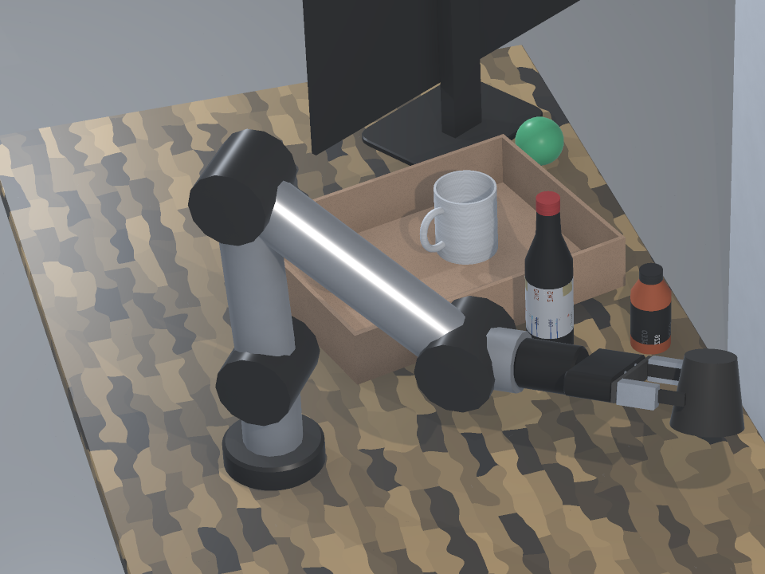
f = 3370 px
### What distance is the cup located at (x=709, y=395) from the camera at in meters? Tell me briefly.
Somewhere near 3.78 metres.

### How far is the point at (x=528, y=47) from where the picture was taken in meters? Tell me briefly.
About 6.22 metres.

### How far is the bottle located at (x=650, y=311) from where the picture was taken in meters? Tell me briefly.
Close to 4.20 metres.

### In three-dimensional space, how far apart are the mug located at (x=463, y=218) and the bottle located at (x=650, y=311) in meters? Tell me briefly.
It's about 0.31 metres.

